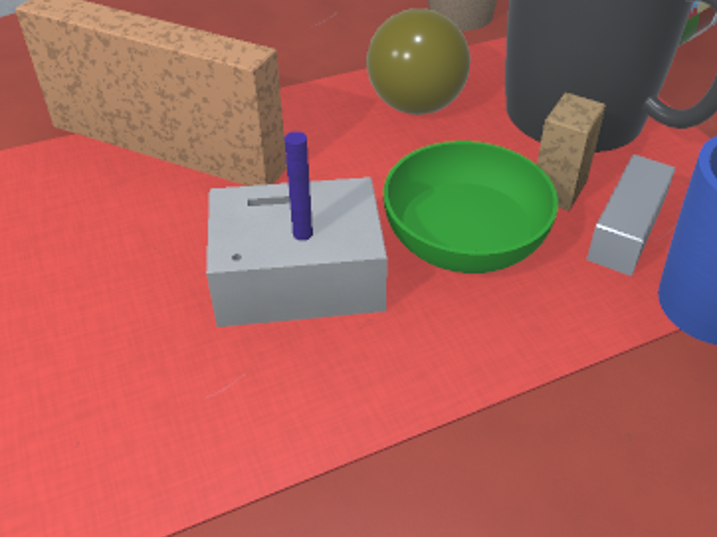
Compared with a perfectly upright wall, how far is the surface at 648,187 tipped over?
90 deg
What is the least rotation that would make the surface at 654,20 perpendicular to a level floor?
2 deg
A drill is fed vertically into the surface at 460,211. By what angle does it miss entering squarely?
0 deg
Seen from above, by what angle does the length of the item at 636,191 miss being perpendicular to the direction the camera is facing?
60 deg
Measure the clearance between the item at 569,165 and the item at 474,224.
4 mm
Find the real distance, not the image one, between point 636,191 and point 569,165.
34 mm
